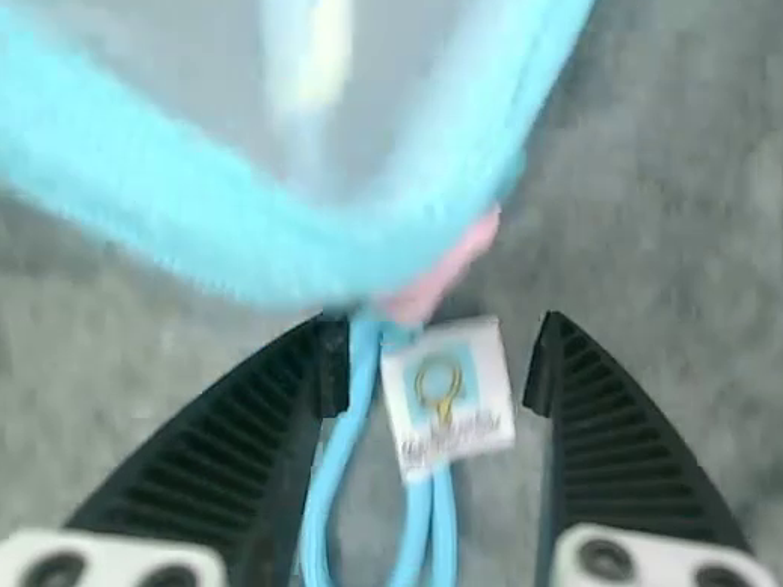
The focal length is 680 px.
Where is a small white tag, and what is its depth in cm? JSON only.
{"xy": [447, 382], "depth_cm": 15.7}
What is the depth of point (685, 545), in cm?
7.8
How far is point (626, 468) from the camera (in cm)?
9.2
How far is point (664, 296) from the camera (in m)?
0.158
